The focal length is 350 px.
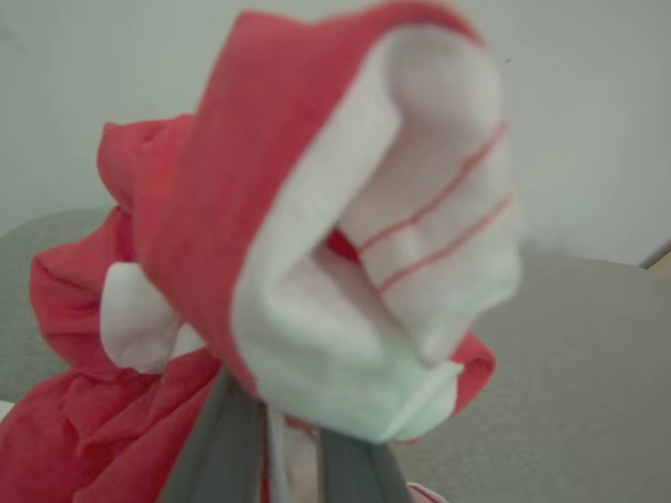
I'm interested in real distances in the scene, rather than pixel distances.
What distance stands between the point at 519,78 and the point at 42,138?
56.9 centimetres

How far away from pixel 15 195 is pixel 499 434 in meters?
0.534

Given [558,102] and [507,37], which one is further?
[558,102]

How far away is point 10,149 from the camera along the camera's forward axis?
1.023 feet

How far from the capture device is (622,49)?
47.6 centimetres

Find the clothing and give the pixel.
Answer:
[182,209]

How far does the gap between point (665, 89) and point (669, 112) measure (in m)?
0.054

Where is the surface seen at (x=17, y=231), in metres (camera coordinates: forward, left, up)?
(0.245, 0.261, 0.016)

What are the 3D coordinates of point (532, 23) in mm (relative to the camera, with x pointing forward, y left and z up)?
(410, -228, 264)

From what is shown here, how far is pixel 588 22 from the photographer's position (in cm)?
43.1

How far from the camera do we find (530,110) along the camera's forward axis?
50.4 centimetres

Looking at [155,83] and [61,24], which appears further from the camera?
[155,83]

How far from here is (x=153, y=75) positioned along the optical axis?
319 millimetres

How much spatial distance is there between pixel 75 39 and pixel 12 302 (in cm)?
24.0

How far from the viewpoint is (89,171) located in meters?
0.361

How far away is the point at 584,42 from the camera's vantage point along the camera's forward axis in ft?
1.477

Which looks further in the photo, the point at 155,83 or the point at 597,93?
the point at 597,93

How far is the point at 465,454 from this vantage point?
0.779ft
